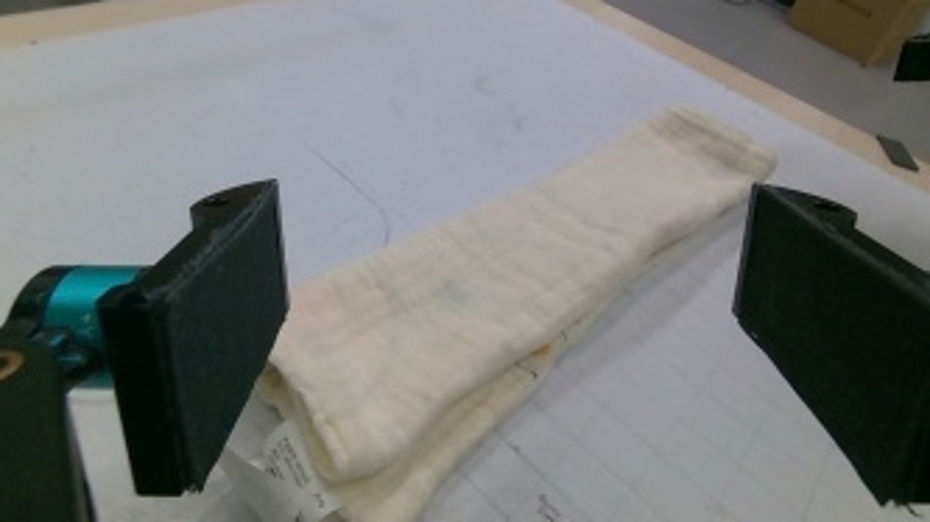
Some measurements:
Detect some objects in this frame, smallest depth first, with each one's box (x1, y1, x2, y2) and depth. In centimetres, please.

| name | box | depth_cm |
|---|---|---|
| folded cream cloth | [260, 109, 774, 522] | 20.0 |
| small black object | [877, 134, 919, 173] | 48.3 |

